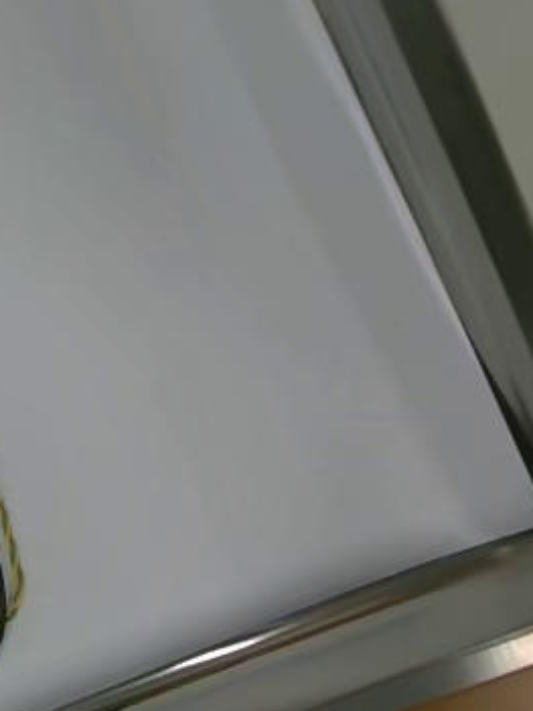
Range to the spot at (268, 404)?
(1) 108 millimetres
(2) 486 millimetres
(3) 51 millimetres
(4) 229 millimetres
(4)
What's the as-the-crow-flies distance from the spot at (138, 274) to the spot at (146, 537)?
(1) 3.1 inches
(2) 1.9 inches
(1)
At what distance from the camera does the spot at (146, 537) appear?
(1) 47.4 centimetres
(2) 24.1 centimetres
(2)
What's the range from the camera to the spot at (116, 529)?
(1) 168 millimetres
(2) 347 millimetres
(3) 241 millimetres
(3)
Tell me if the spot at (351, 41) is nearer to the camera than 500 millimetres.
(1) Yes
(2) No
(1)
